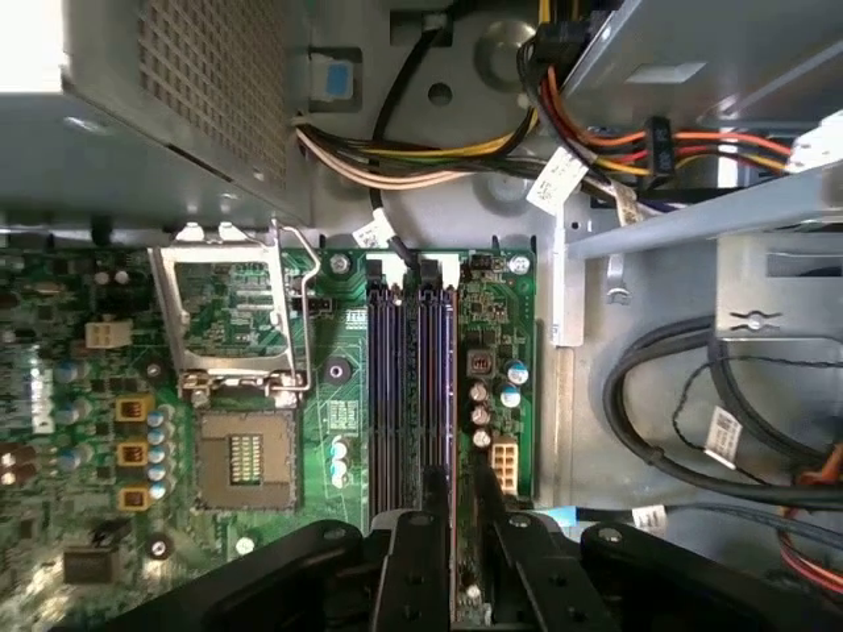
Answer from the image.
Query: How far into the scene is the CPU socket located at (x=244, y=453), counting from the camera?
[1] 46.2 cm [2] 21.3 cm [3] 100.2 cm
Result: 2
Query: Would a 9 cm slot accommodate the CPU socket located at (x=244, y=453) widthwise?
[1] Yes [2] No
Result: 1
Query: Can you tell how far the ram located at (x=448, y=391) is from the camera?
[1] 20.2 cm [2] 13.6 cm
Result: 1
